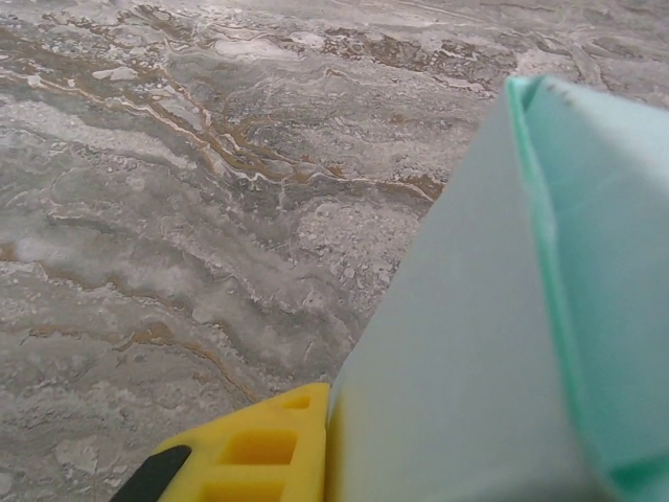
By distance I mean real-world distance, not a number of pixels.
the spot at pixel (18, 35) to the spot at pixel (305, 81) dist	11.9 centimetres.
d(the spot at pixel (208, 209), the spot at pixel (385, 283))	6.8 centimetres.
depth to the spot at pixel (208, 209)	14.6 centimetres.
more distant: the spot at pixel (300, 126) or the spot at pixel (27, 428)	The spot at pixel (300, 126).
range the spot at pixel (27, 428) to the spot at pixel (73, 310)	3.2 centimetres.
the spot at pixel (305, 81) depth (from camera)	19.3 centimetres.
nearer item, the spot at pixel (385, 283) vs the spot at pixel (73, 310)	The spot at pixel (73, 310).
